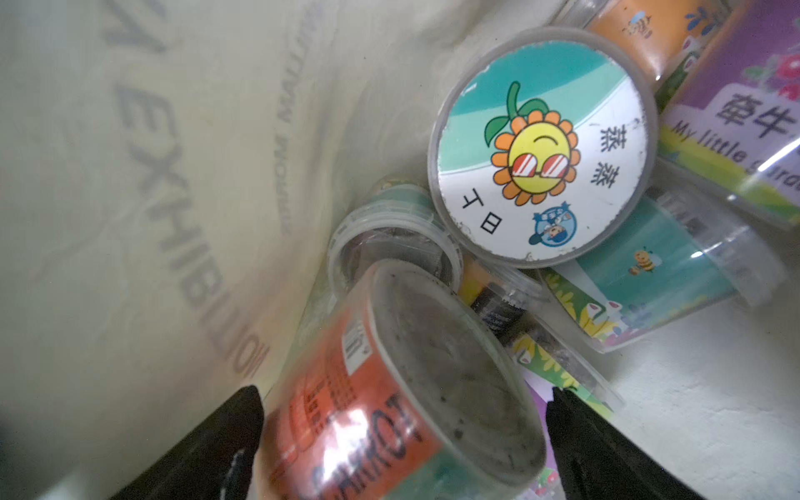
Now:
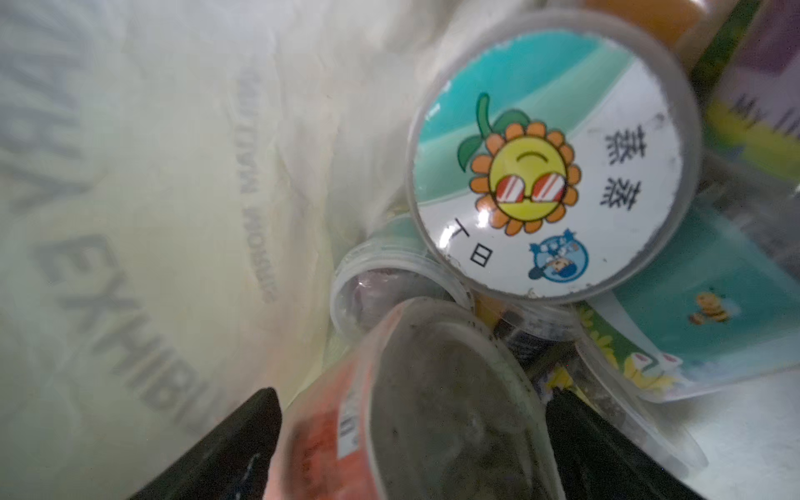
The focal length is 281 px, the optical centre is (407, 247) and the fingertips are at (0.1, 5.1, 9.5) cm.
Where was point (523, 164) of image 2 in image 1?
[538, 145]
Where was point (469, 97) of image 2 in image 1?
[503, 83]
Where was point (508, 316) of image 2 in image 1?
[492, 286]
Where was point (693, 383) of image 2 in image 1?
[627, 328]
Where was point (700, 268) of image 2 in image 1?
[641, 233]
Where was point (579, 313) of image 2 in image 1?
[548, 279]
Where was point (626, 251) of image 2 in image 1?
[603, 220]
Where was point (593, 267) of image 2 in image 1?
[579, 233]
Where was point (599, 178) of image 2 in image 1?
[592, 162]
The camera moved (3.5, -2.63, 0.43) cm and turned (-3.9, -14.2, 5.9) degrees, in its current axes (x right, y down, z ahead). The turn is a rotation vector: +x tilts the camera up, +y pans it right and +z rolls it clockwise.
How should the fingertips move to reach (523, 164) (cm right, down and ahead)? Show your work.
In image 1: (538, 145)
Lens distortion: small
Corrected for the turn = (538, 145) rotated by (3.9, 14.2, -5.9) degrees = (627, 84)
Shift in x = 627 - 523 = 104 px
Pixels from centre = 627 - 407 = 220 px
Depth = (focal length · move right - pixels from centre · move ahead) / shift = (281 · 3.5 - 220 · 0.43) / 104 = (983.5 - 94.6) / 104 = 888.9 / 104 = 8.5 cm
Right of the camera ≈ 3.5 cm
Down from the camera ≈ -2.3 cm
From the fingertips = (right, down, depth) - fingertips = (3.5, -2.3, 8.5) - (0.1, 5.1, 9.5) = (3.4, -7.4, -1.0) cm
Between the fingers? no
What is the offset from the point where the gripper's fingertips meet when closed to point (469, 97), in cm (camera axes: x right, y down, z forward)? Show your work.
In image 1: (503, 83)
Lens distortion: small
Corrected for the turn = (503, 83) rotated by (3.9, 14.2, -5.9) degrees = (574, 19)
Shift in x = 574 - 469 = 105 px
Pixels from centre = 574 - 407 = 167 px
Depth = (focal length · move right - pixels from centre · move ahead) / shift = (281 · 3.5 - 167 · 0.43) / 105 = (983.5 - 71.81) / 105 = 911.69 / 105 = 8.7 cm
Right of the camera ≈ 1.9 cm
Down from the camera ≈ -4.3 cm
From the fingertips = (right, down, depth) - fingertips = (1.9, -4.3, 8.7) - (0.1, 5.1, 9.5) = (1.8, -9.4, -0.8) cm
Between the fingers? no
